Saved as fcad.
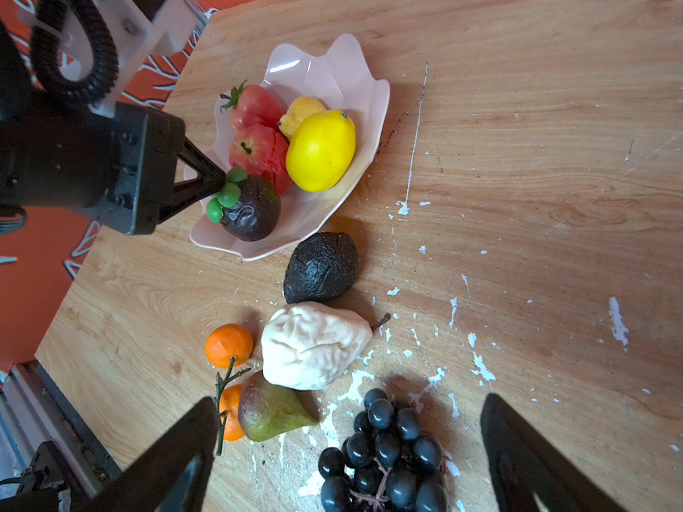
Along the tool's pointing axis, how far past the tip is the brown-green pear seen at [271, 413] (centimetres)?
9.1 cm.
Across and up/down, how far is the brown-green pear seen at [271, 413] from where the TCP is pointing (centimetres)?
Left 6.5 cm, then down 13.0 cm.
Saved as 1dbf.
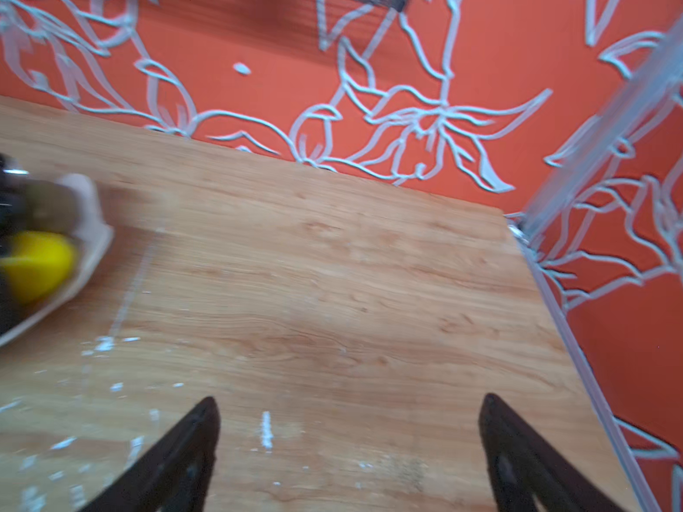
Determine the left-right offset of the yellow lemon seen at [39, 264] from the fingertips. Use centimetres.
Left 28.1 cm.
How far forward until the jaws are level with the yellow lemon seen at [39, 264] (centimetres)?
16.2 cm.
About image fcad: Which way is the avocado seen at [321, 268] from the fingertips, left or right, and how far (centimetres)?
Left 2.7 cm.
